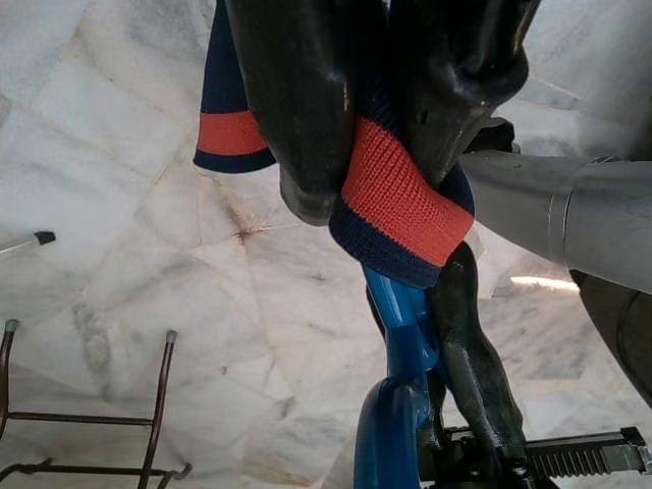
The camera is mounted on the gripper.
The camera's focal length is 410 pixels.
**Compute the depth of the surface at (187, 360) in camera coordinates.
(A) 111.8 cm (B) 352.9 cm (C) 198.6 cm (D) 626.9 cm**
A

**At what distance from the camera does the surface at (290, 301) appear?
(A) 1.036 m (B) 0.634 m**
A

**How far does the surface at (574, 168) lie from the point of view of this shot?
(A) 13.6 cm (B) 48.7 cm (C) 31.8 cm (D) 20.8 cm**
C

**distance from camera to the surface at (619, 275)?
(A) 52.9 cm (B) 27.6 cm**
B

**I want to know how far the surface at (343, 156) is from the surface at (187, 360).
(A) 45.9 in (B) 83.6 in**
A

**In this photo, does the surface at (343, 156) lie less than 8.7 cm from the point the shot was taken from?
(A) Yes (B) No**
A

